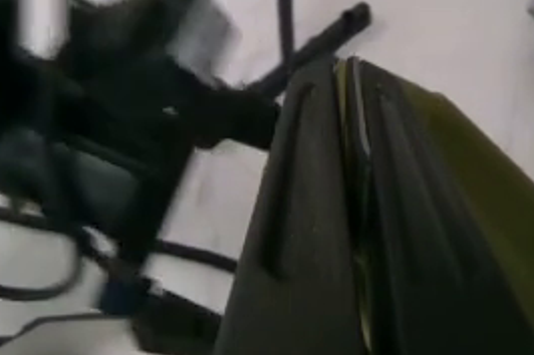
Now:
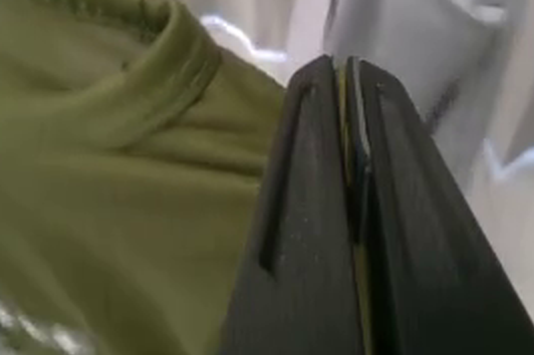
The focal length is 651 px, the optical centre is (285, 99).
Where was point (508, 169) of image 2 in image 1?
out of view
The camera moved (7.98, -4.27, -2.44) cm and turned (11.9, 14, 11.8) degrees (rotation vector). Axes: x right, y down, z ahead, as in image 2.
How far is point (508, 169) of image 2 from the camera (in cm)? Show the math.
Same point in image 1: out of view, so can't triangulate
Depth ~ 127.7 cm
